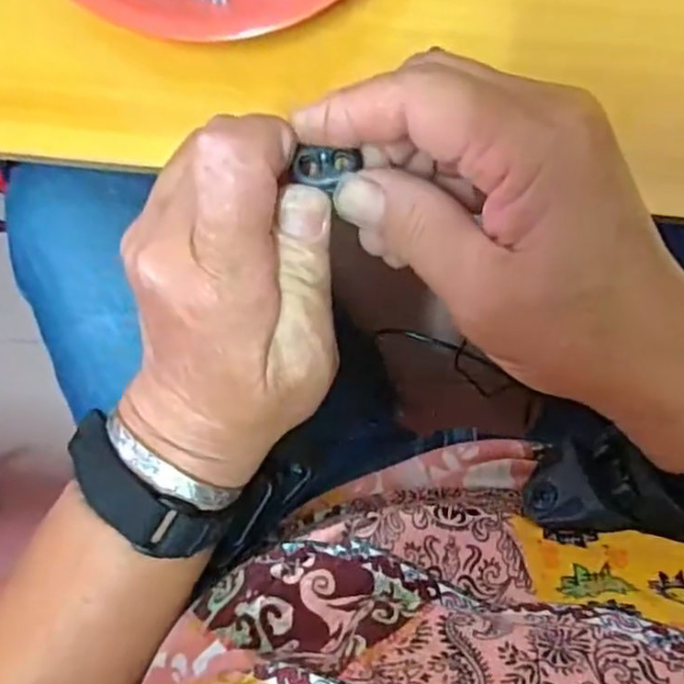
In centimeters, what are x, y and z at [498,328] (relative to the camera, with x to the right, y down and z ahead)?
(4.5, -0.3, 19.1)

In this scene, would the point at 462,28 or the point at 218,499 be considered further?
the point at 462,28

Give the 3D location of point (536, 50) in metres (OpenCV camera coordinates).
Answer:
(0.090, -0.130, 0.322)

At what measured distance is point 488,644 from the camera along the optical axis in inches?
7.70

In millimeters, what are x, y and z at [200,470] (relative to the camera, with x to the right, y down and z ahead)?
(-51, 49, 256)

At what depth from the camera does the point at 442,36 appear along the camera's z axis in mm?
326

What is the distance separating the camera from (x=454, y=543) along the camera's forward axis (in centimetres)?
25.6

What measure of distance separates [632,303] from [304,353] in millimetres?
101

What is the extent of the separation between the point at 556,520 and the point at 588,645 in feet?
0.18

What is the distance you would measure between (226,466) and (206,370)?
5.1 centimetres

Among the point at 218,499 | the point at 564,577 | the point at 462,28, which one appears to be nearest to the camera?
the point at 564,577

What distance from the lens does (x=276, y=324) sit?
0.719 feet

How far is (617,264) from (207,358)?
4.90 inches

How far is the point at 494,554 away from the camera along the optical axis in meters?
0.25

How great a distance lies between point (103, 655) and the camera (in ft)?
0.89

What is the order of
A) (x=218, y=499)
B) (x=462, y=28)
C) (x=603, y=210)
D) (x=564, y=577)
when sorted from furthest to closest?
(x=462, y=28) > (x=218, y=499) > (x=564, y=577) > (x=603, y=210)

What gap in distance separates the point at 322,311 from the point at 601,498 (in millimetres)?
115

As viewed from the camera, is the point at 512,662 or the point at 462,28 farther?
the point at 462,28

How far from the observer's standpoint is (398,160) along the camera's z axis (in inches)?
8.76

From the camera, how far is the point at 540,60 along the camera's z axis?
1.056 ft

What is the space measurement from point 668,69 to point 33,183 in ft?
1.10

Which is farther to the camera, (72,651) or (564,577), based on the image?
(72,651)

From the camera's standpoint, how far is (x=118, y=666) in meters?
0.27
